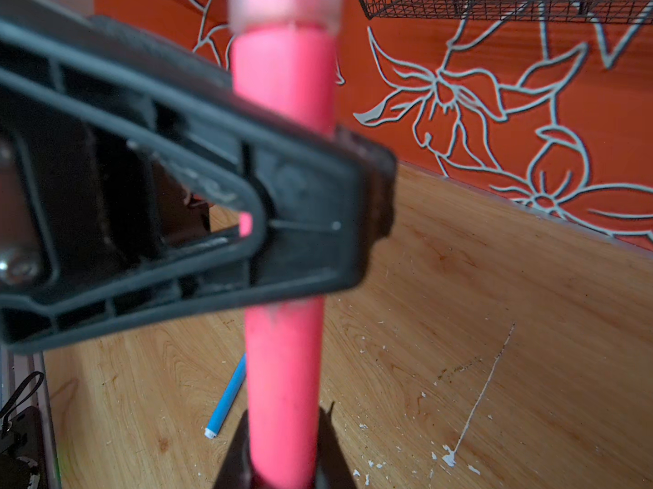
* **alignment offset from the tool axis to the red-pink pen at <282, 18>:** right 1mm, then up 95mm
* **the blue pen at <227, 398> approach depth from the gripper tips:** 196mm
* **the red-pink pen at <282, 18> z distance from camera:** 42mm
